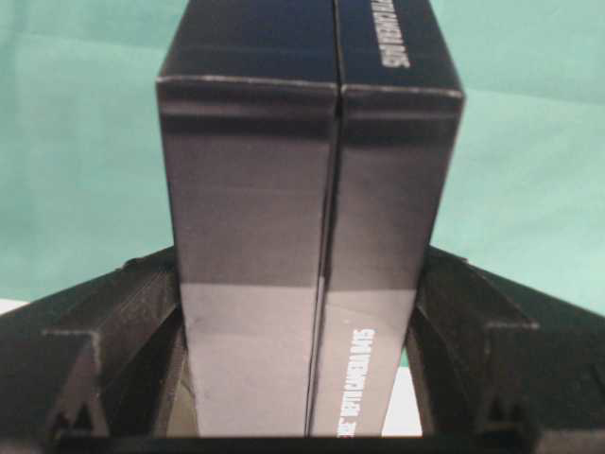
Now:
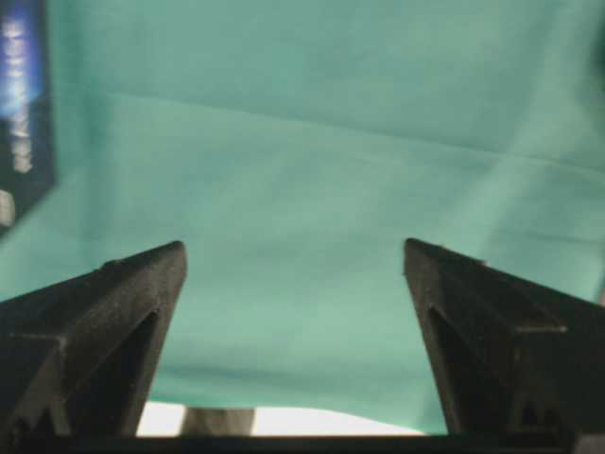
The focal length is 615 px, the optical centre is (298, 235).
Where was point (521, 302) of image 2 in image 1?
on the gripper
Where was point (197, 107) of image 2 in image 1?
[498, 93]
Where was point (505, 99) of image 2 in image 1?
out of view
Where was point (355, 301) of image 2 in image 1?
out of view
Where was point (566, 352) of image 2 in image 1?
on the gripper
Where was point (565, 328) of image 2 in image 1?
on the gripper
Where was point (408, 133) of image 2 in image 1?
out of view
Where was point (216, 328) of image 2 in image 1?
hidden
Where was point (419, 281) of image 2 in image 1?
on the gripper
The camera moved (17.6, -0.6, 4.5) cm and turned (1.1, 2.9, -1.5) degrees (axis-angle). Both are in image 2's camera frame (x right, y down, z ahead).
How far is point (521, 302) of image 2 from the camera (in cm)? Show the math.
Same point in image 1: it moves with the camera, so can't triangulate
Depth: about 10.4 cm
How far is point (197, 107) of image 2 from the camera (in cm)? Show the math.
Same point in image 1: (498, 93)
Lens distortion: small
With the camera's turn undone = (498, 93) rotated by (-1.1, -2.9, 1.5) degrees = (467, 112)
Shift in x = 467 - 197 = 270 px
Pixels from centre = 467 - 298 = 169 px
Depth = (focal length * move right - pixels from centre * move ahead) / shift = (615 * 17.6 - 169 * 4.5) / 270 = (10824 - 760.5) / 270 = 10063.5 / 270 = 37.3 cm
